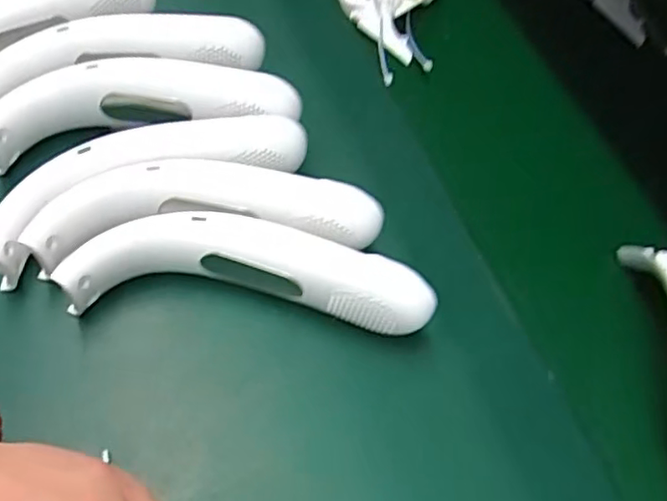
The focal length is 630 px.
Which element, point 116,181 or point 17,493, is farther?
point 116,181

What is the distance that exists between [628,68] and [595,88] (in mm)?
26

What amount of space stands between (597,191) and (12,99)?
38.5 cm

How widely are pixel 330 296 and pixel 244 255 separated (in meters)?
0.05

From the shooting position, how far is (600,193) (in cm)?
45.1

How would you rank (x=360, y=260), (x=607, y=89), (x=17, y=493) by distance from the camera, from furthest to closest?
(x=607, y=89) → (x=360, y=260) → (x=17, y=493)

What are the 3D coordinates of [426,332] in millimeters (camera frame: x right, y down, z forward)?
(52, 47, 372)

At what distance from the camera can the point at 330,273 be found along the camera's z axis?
13.14 inches

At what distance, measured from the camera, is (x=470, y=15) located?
1.801ft

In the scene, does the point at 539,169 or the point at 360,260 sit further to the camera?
the point at 539,169

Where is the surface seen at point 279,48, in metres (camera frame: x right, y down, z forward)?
(-0.045, -0.160, 0.505)

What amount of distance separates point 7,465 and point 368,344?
0.659ft

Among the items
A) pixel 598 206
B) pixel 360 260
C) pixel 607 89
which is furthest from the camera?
pixel 607 89

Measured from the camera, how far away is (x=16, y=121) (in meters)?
0.37

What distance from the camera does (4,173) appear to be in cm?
39.0

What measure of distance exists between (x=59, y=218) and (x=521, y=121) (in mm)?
327

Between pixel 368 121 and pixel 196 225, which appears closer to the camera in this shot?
pixel 196 225

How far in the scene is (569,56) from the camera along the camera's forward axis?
20.75 inches

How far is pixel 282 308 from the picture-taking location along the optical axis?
14.31 inches

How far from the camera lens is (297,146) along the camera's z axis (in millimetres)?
389

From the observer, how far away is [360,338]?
0.36m

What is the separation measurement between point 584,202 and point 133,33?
0.32 meters

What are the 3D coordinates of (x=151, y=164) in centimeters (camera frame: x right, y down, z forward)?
(-10.4, -4.9, 35.1)
